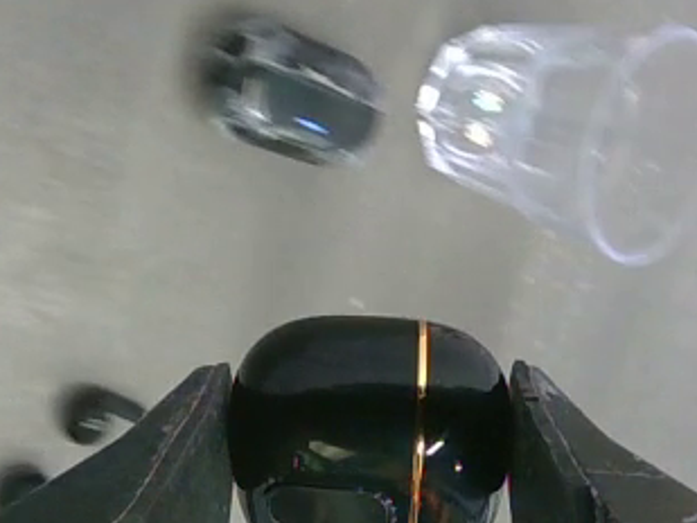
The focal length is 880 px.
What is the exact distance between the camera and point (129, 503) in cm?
8.9

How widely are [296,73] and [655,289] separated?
310 millimetres

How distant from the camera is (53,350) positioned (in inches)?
11.19

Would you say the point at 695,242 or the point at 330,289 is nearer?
the point at 330,289

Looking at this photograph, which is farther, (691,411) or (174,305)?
(691,411)

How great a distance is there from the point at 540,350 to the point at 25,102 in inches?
11.39

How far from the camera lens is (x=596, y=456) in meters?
0.103

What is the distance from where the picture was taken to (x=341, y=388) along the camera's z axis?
0.129 metres

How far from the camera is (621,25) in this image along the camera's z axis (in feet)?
1.375

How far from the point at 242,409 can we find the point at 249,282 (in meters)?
0.195

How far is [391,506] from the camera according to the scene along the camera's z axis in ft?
0.426

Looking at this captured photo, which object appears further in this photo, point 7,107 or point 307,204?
point 307,204

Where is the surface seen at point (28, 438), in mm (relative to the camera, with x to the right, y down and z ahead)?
(-104, 58, 287)

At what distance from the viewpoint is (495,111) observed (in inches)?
12.72

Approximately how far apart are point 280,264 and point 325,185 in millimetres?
34

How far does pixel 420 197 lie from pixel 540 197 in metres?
0.067

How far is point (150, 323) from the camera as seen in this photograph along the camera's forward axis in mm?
304

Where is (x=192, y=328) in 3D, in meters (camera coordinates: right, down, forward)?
(-0.055, 0.024, 0.315)

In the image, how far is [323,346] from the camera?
133 mm

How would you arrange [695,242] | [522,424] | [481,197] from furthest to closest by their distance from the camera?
[695,242] > [481,197] > [522,424]

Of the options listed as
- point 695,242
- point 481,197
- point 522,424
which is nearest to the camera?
point 522,424

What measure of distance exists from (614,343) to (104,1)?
348 mm

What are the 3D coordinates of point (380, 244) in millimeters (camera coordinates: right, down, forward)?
(13, -7, 361)
